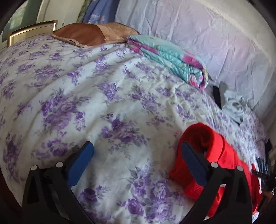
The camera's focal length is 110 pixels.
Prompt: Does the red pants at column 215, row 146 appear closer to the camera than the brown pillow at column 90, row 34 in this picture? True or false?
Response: True

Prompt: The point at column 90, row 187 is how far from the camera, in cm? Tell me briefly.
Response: 7.0 cm from the camera.

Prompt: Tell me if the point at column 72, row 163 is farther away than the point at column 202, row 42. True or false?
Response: False

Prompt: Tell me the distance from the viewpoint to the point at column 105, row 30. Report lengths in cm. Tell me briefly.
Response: Estimated at 36.3 cm.

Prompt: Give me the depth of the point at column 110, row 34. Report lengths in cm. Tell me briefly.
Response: Looks like 39.5 cm.

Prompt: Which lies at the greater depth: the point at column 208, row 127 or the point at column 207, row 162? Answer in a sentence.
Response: My answer is the point at column 208, row 127.

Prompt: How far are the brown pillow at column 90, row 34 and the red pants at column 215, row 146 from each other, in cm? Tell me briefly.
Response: Approximately 51.8 cm.

